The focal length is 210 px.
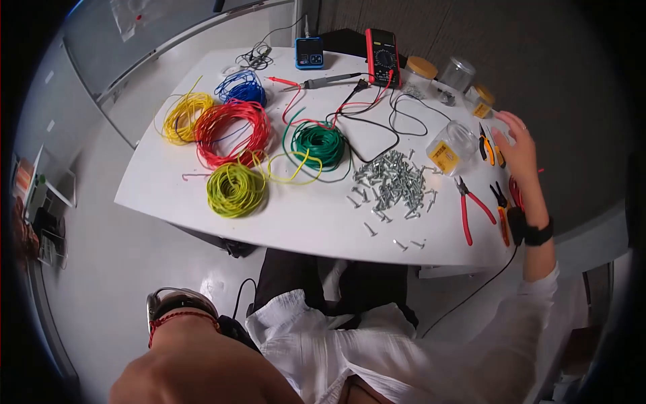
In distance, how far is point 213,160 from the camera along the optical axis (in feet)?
1.036

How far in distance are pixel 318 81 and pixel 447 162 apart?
1.118 feet

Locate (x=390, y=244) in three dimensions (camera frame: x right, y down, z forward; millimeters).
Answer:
(105, 72, 324)

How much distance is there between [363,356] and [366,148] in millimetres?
348

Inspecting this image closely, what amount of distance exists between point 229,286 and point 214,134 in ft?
2.634

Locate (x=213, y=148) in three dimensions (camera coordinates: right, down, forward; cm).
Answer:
(-22.4, -10.2, 35.7)

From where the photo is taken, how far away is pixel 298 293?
17.99 inches

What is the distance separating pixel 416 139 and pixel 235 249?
2.744 feet

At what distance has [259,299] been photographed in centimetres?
44.7

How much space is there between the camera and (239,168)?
12.13 inches

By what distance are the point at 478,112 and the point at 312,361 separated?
2.511ft

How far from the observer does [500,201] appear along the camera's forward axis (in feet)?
1.240

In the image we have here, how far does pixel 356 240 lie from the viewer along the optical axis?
319 mm

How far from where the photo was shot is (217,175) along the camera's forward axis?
11.61 inches

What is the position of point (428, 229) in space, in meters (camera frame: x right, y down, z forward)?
(0.187, 0.053, 0.341)

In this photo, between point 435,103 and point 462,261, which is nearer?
point 462,261

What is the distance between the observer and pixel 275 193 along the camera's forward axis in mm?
338

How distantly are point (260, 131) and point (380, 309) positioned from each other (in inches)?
18.59

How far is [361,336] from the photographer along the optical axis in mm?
229
